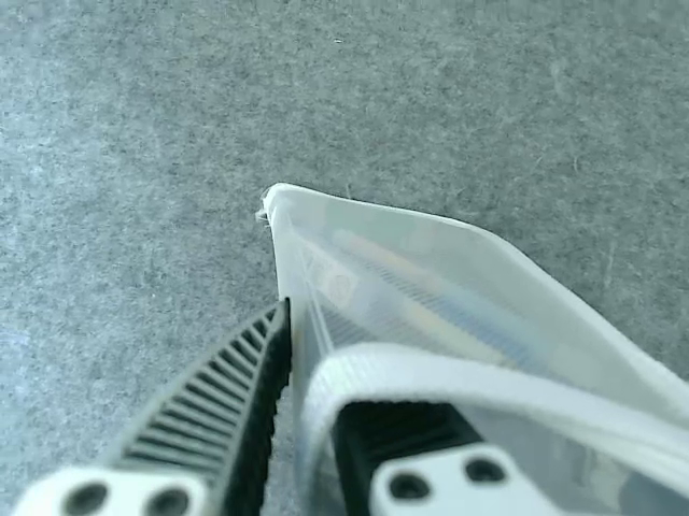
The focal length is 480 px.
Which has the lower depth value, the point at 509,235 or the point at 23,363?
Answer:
the point at 23,363
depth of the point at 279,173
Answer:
0.319 m
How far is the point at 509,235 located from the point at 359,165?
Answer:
0.109 m
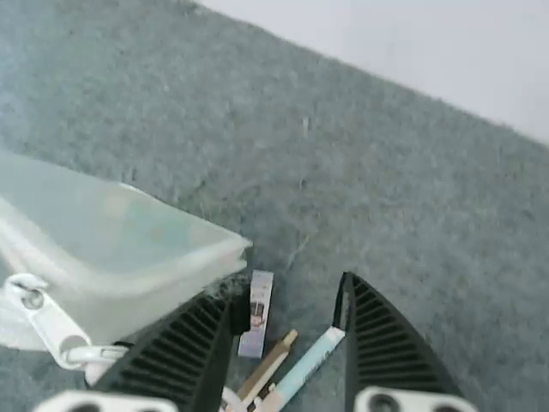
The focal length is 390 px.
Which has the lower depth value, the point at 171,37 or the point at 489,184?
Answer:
the point at 489,184
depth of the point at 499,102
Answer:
0.416 m
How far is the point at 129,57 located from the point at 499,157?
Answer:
0.429 m
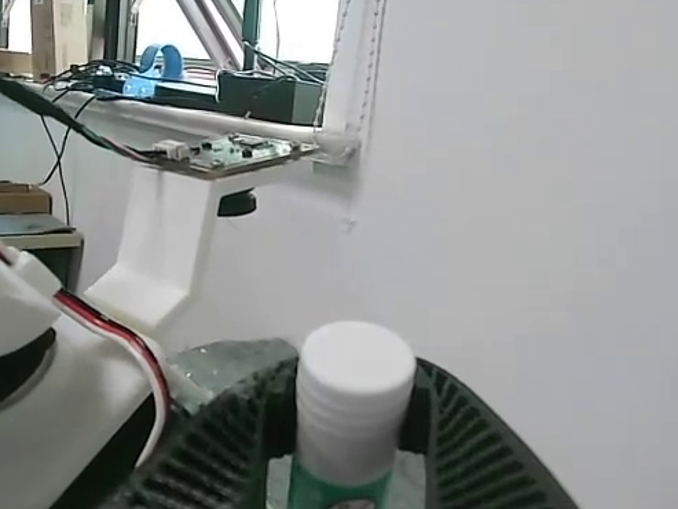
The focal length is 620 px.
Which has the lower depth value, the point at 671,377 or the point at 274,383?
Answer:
the point at 274,383
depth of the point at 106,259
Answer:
1.254 m
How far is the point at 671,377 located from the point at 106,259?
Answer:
1.067 m
